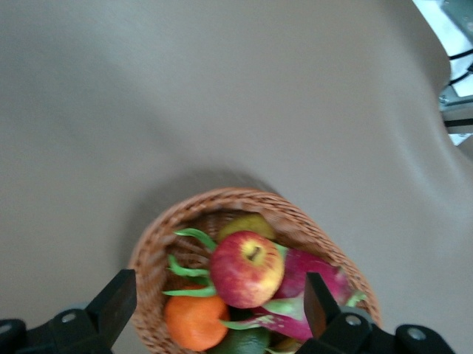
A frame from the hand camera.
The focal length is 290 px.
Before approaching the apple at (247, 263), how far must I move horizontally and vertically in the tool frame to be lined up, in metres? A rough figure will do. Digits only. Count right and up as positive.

0.02, -0.02

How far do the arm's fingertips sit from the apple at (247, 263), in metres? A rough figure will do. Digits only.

0.10

